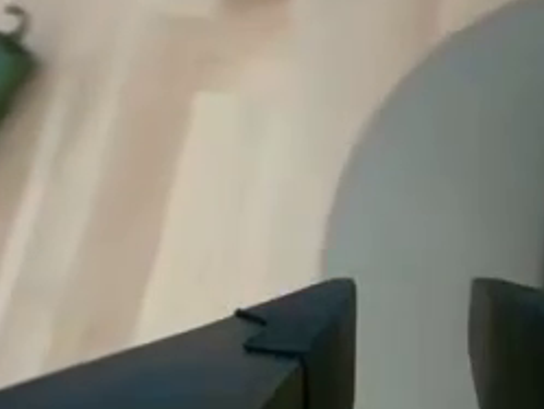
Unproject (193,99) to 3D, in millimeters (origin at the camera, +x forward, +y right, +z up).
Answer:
(455, -48, 66)

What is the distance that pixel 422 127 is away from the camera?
424 mm

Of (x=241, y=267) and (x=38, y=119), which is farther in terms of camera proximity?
(x=38, y=119)

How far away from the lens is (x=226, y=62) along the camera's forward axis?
1.500ft

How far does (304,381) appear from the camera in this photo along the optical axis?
0.06 metres

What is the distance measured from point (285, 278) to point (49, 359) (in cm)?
14.7

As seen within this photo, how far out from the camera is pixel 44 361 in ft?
1.42

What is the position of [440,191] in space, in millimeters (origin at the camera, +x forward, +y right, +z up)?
(413, 101, 8)

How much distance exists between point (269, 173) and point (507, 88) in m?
0.15

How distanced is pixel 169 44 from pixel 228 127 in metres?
0.07

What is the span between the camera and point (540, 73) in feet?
1.37

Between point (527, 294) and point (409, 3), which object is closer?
point (527, 294)

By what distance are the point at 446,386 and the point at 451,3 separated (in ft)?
0.77

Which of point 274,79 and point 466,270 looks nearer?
point 466,270

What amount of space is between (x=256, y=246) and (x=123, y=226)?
0.08 meters

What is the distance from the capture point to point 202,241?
1.421 ft

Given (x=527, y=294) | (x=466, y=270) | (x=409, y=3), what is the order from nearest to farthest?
(x=527, y=294), (x=466, y=270), (x=409, y=3)

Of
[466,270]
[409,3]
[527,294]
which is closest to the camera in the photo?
[527,294]

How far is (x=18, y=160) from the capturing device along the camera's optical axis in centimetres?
46.8

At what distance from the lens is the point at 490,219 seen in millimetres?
403

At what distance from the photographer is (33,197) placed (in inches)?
18.11

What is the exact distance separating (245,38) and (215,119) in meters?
0.06

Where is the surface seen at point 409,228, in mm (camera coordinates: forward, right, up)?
(411, 82, -14)
